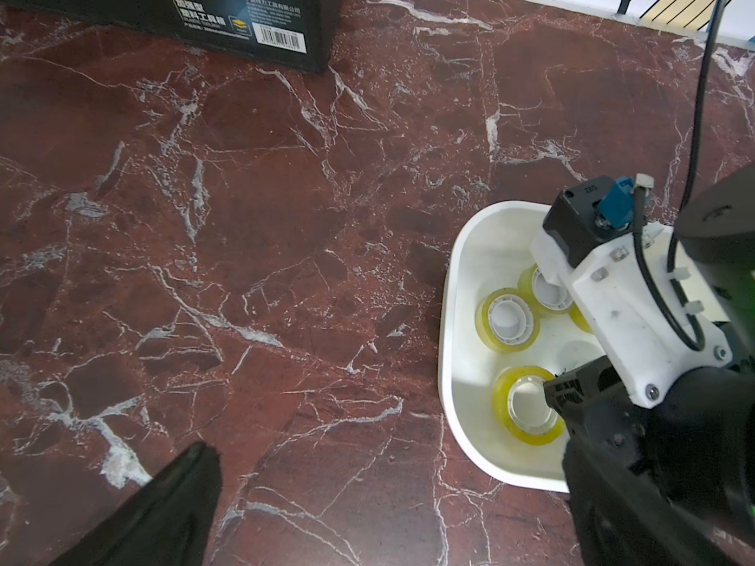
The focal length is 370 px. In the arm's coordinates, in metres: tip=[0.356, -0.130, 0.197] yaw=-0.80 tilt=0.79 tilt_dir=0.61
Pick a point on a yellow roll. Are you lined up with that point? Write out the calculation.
Yellow roll: at (548, 297)
Where the gripper would land if lowered vertically: (353, 403)
Error right in the image ~ 0.152 m
Error up in the image ~ 0.072 m
Image right, in the arm's axes = (cos(yaw), sin(yaw)) = (cos(-0.80), sin(-0.80)) = (0.697, -0.717)
Image up, in the arm's axes = (-sin(yaw), cos(yaw)) = (0.717, 0.697)
Move = error right * image right + error up * image up = 0.152 * (0.697, -0.717) + 0.072 * (0.717, 0.697) = (0.158, -0.059) m
Target = tip + move = (0.356, -0.130) + (0.158, -0.059) = (0.514, -0.189) m
Length of the move = sqrt(0.158**2 + (-0.059)**2) = 0.169 m
Lined up (within 0.02 m)? 0.169 >= 0.02, so no
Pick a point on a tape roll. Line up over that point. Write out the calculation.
Tape roll: at (505, 319)
Where the gripper would land if lowered vertically: (353, 403)
Error right in the image ~ 0.115 m
Error up in the image ~ 0.055 m
Image right, in the arm's axes = (cos(yaw), sin(yaw)) = (cos(-0.80), sin(-0.80)) = (0.697, -0.717)
Image up, in the arm's axes = (-sin(yaw), cos(yaw)) = (0.717, 0.697)
Move = error right * image right + error up * image up = 0.115 * (0.697, -0.717) + 0.055 * (0.717, 0.697) = (0.120, -0.044) m
Target = tip + move = (0.356, -0.130) + (0.120, -0.044) = (0.476, -0.174) m
Length of the move = sqrt(0.120**2 + (-0.044)**2) = 0.128 m
Lined up before the move (within 0.02 m)? 0.128 >= 0.02, so no
